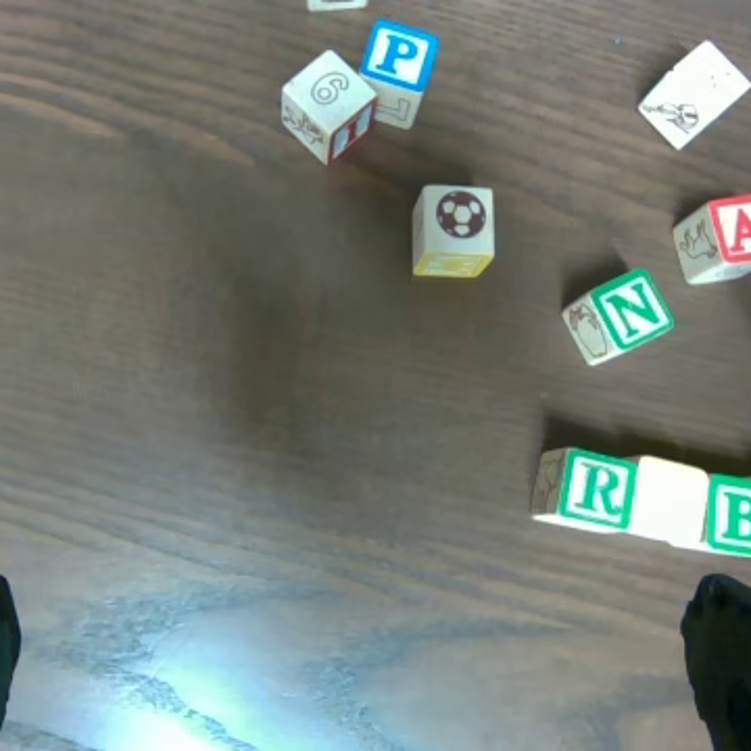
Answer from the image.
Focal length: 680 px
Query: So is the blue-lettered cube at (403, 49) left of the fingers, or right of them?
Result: My answer: right.
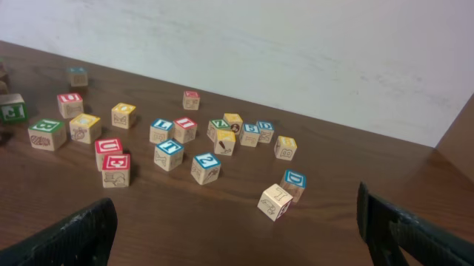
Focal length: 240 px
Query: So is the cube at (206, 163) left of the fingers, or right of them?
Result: My answer: left.
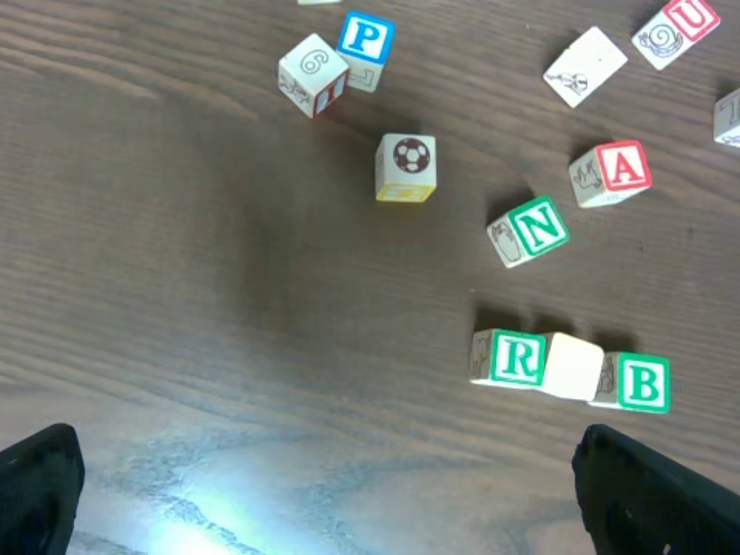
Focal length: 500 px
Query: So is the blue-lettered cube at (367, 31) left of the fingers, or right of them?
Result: My answer: right.
